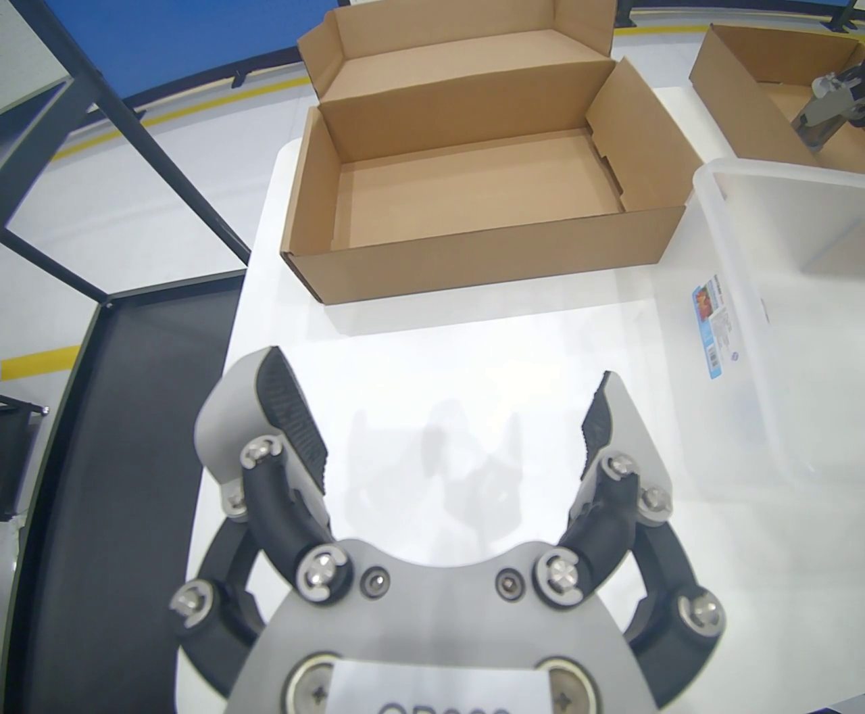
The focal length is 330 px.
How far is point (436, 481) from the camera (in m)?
0.222
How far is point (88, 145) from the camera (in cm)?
141.0
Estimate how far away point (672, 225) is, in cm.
22.8
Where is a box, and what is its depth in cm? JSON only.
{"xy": [476, 142], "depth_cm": 35.9}
